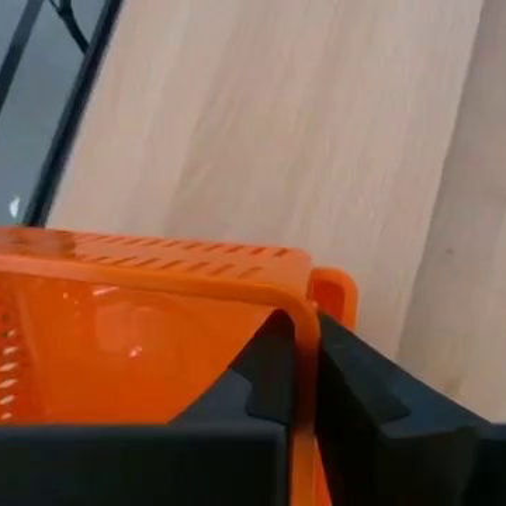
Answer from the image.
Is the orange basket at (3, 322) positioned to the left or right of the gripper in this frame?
Left.
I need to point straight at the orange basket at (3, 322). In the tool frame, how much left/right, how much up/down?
111 mm left, 30 mm down.
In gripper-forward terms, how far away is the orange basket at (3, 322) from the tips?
62 mm.
